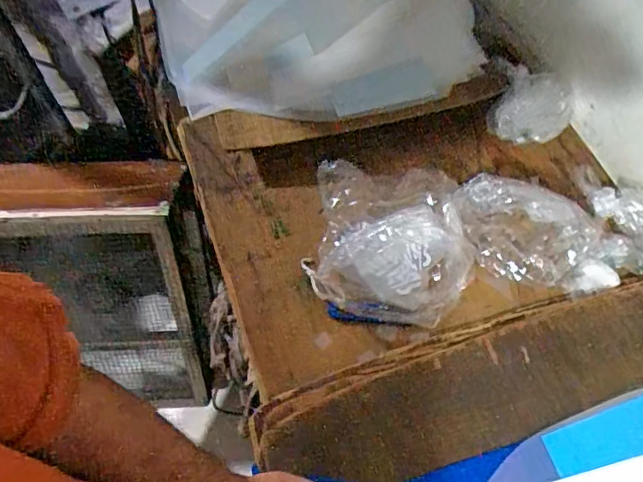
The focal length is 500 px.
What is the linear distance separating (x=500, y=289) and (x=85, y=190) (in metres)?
0.829

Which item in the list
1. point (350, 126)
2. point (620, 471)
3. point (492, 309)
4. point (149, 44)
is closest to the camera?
point (620, 471)

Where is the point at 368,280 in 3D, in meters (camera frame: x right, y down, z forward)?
(0.063, 0.053, 0.671)

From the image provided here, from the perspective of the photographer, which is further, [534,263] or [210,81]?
[210,81]

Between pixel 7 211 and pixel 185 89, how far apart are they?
0.458 meters

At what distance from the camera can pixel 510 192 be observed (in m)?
0.644

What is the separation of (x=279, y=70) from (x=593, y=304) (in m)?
0.551

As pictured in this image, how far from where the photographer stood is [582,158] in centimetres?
78.8

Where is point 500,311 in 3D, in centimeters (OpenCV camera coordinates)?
(24.0, 9.4, 66.7)

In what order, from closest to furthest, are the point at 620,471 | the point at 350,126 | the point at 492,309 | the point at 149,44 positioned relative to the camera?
1. the point at 620,471
2. the point at 492,309
3. the point at 350,126
4. the point at 149,44

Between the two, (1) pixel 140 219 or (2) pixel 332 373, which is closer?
(2) pixel 332 373

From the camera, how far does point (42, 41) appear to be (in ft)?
4.721

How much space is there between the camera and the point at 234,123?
2.422ft

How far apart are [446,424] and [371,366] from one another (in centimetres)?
10.6

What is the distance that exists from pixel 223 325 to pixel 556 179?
539 millimetres

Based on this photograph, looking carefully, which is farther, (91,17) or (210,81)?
(91,17)

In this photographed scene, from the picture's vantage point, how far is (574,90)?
2.516ft

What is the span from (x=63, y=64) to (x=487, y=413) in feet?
5.133

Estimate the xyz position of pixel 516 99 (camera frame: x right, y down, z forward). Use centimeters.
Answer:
(29.2, -21.3, 74.9)

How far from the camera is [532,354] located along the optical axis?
1.959 ft

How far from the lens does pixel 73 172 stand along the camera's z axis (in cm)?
107.5

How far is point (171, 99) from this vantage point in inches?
39.26

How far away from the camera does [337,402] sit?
57.3cm
